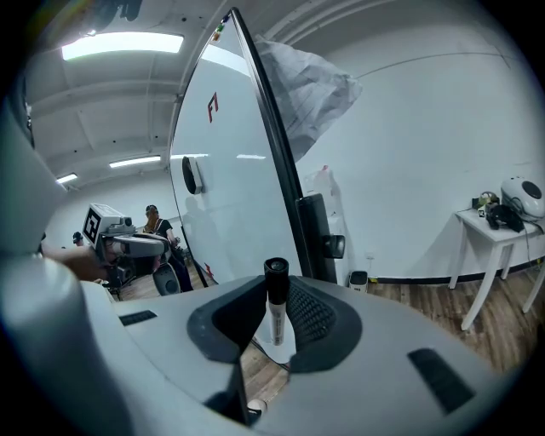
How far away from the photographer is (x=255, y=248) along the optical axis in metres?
0.228

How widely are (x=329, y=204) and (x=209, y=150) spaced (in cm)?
127.4

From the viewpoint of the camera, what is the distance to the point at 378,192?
968mm

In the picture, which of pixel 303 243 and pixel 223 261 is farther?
pixel 223 261

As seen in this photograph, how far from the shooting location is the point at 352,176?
43.47 inches

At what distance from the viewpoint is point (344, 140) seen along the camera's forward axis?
3.462 ft

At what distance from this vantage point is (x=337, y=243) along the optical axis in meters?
0.122

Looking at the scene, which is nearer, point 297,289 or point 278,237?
point 297,289

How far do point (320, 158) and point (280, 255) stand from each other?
1360mm

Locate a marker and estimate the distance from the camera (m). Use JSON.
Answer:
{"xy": [275, 298], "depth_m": 0.100}

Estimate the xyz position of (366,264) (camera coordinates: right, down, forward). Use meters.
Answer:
(0.990, 0.530, 1.165)

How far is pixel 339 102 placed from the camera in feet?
0.364

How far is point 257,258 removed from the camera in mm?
233

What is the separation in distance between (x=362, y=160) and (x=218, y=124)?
1.252 metres

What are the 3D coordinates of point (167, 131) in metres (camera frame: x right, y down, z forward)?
(-2.466, -1.926, 2.111)

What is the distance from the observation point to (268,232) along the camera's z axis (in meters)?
0.192

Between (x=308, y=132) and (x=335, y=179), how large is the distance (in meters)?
1.252

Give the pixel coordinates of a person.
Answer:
(153, 223)

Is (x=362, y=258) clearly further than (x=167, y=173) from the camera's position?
No
